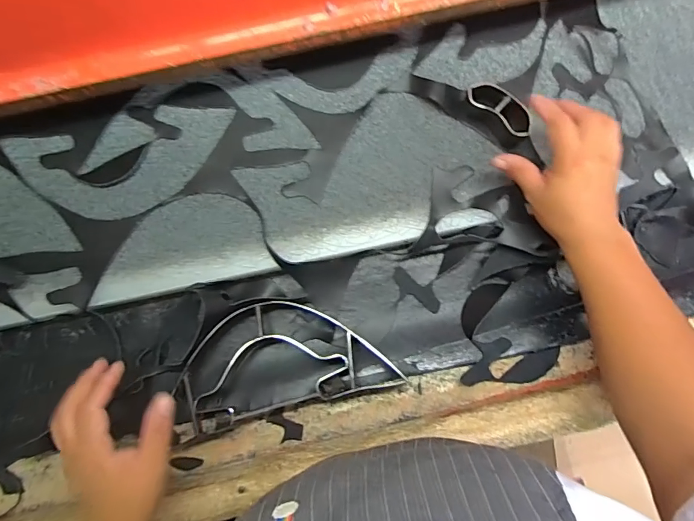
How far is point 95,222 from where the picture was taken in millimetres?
485

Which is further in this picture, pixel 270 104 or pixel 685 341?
pixel 270 104

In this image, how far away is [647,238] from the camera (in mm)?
507

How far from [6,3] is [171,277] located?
0.911 feet

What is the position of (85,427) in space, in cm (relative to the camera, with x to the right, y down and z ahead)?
(-21.0, 13.4, 35.6)

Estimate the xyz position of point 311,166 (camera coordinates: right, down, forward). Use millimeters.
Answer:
(-41, -107, 490)

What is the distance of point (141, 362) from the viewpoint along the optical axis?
49.3 centimetres

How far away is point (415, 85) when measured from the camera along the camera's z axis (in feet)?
1.599

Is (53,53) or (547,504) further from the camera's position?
(53,53)

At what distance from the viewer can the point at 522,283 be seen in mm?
503

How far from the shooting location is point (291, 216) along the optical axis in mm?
482

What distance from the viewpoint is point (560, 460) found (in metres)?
1.440

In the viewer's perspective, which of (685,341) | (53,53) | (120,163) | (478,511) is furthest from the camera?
(120,163)

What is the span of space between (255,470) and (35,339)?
0.956ft

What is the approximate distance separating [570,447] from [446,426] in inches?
48.82

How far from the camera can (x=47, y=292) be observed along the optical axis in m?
0.470

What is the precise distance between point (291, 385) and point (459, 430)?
0.182m

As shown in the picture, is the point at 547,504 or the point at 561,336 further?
the point at 561,336

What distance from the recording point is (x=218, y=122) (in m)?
0.501

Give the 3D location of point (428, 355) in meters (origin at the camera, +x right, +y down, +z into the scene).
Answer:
(0.089, 0.103, 0.476)

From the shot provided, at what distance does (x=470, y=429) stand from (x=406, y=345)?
104mm

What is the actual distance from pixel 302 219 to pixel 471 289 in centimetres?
20.9

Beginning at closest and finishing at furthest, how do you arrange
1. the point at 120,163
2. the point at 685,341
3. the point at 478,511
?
the point at 478,511 → the point at 685,341 → the point at 120,163
